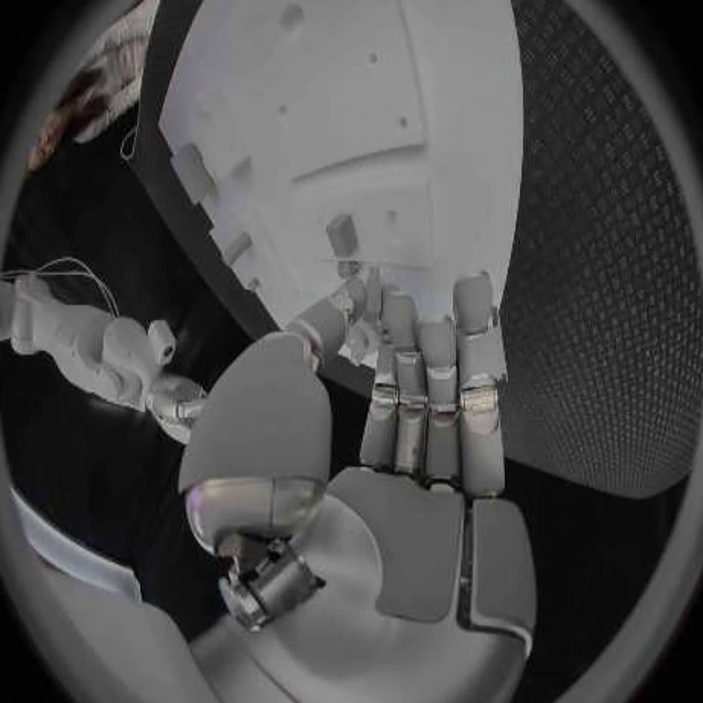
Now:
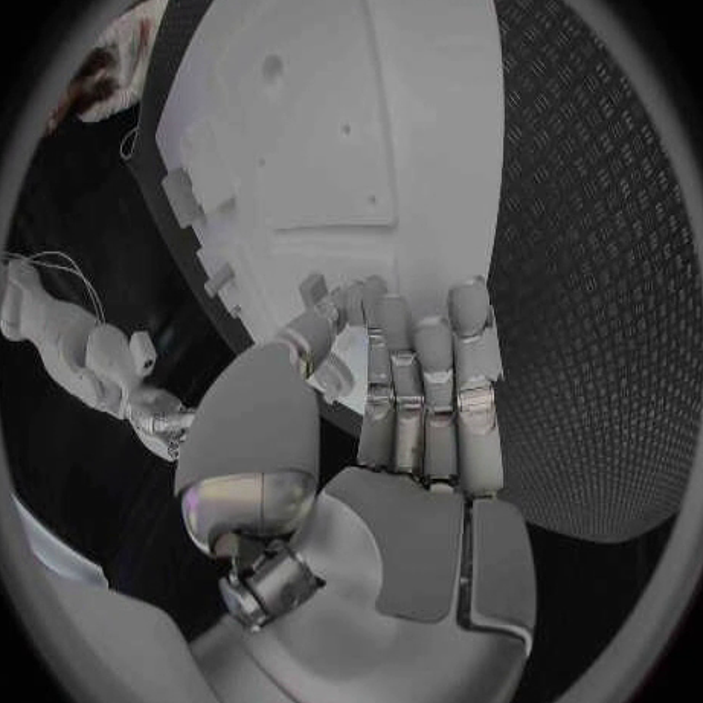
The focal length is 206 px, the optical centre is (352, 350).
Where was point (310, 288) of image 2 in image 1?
[338, 228]
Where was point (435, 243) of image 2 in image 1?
[466, 162]
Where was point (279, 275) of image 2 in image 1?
[301, 228]
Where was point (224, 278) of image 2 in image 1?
[240, 248]
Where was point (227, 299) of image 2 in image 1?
[243, 273]
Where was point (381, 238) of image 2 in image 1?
[412, 165]
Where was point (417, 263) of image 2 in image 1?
[449, 185]
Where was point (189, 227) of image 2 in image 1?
[200, 207]
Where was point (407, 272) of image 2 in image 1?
[440, 197]
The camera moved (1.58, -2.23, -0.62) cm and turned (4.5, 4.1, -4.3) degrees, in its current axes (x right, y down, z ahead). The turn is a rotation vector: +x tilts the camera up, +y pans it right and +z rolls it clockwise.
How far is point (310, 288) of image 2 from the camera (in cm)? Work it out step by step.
Match in image 1: (338, 228)
Lens distortion: too large to triangulate
Estimated depth ≈ 13.6 cm
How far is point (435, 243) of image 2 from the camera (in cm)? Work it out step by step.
Match in image 1: (466, 162)
Lens distortion: too large to triangulate
Estimated depth ≈ 9.6 cm
